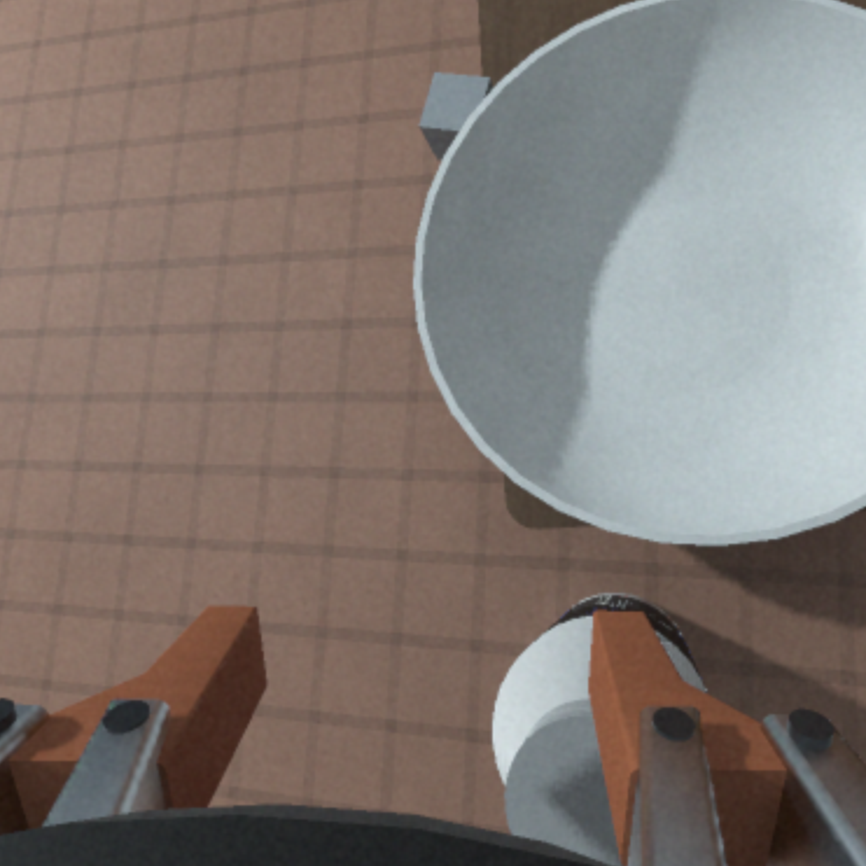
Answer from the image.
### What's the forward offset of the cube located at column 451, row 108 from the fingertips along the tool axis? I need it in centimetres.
Roughly 21.6 centimetres.

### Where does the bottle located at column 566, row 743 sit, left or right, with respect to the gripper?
Right.

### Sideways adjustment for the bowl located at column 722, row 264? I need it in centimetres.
Right 9.8 centimetres.

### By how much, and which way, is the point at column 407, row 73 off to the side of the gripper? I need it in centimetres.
Left 3.2 centimetres.

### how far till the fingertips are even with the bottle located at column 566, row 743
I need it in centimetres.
Roughly 1.0 centimetres.

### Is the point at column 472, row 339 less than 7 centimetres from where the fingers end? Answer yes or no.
No.

